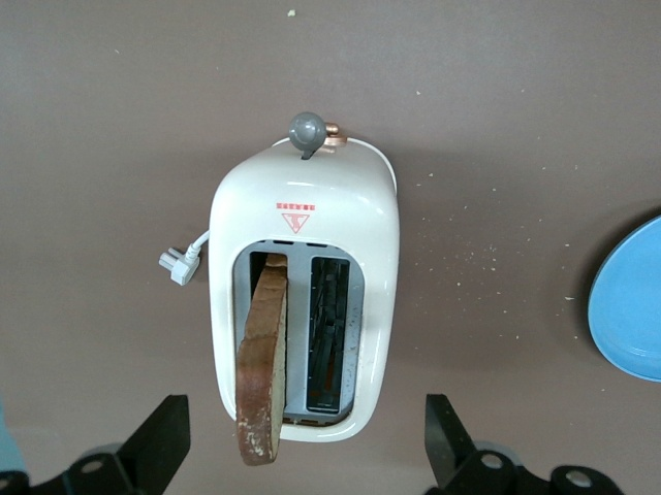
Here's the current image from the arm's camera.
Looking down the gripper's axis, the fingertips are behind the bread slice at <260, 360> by 5 centimeters.
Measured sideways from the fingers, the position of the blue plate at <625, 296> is 31 centimeters to the right.
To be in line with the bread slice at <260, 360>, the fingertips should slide 3 centimeters to the left.
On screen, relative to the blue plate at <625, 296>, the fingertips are lower.
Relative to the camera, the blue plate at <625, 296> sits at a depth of 41 centimeters.
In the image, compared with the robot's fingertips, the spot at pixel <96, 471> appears lower.
